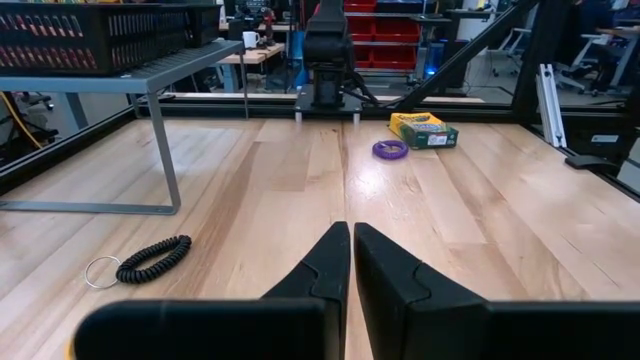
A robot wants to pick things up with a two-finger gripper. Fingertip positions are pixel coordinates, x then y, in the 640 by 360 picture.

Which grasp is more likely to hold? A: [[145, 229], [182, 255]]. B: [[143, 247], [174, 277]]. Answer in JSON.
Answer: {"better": "B", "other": "finger_hits_object"}

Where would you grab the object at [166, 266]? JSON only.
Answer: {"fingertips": [[138, 242], [181, 284]]}

